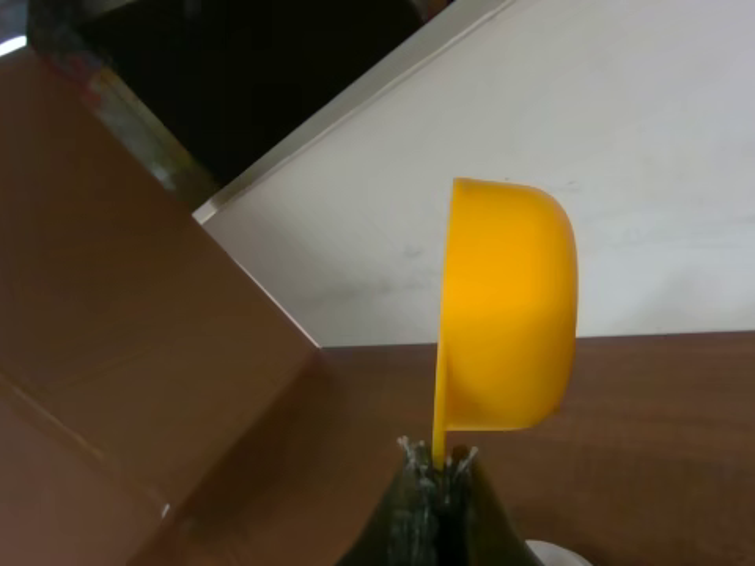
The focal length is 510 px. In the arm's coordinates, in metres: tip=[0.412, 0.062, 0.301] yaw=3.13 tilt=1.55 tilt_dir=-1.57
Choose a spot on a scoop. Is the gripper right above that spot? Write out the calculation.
Scoop: at (504, 307)
Going straight down, the gripper lands: below the picture
Gap right in the picture ≈ 0.024 m
Gap up in the picture ≈ 0.013 m
Picture right, in the arm's axes = (cos(yaw), sin(yaw)) = (cos(3.13), sin(3.13)) = (-1.000, 0.012)
Picture up, in the arm's axes = (-sin(yaw), cos(yaw)) = (-0.012, -1.000)
Move = gap right · picture right + gap up · picture up = 0.024 · (-1.000, 0.012) + 0.013 · (-0.012, -1.000) = (-0.024, -0.013) m
New position = tip + move = (0.412, 0.062) + (-0.024, -0.013) = (0.388, 0.049) m
Distance to move = √((-0.024)² + (-0.013)²) = 0.027 m
Lined up (within 0.02 m)? 0.027 ≥ 0.02, so no
